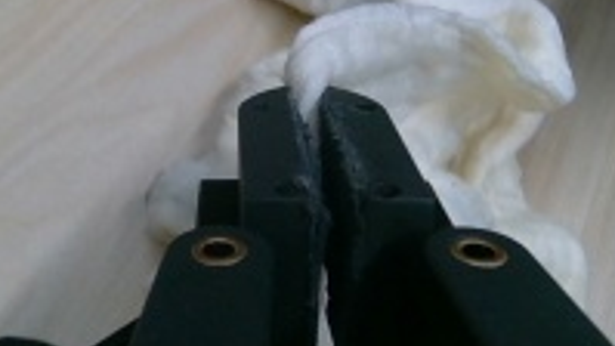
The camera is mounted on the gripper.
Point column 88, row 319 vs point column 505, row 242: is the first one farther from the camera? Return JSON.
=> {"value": true}
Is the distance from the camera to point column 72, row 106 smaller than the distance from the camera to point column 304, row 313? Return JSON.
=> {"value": false}
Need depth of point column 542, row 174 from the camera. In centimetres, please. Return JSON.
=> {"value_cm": 22.5}
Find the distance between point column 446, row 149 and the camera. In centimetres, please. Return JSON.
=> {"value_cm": 18.0}
